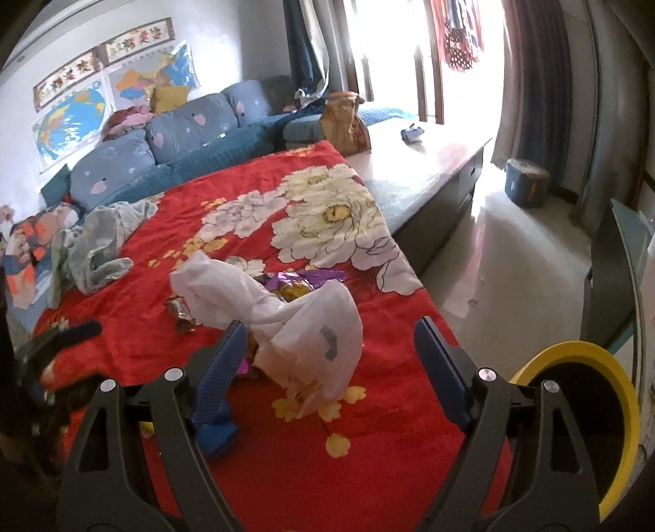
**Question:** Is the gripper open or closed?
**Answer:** Open

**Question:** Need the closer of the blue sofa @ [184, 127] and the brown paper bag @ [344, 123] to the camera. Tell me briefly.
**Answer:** The brown paper bag is the nearer one.

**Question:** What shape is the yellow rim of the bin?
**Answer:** Round

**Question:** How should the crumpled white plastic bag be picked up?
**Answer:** Pinch a bunched fold gently

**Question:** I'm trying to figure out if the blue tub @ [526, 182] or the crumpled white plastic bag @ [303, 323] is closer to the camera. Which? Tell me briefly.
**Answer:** The crumpled white plastic bag is closest.

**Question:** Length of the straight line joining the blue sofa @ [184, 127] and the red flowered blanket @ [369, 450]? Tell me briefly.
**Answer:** About 2.872 meters apart.

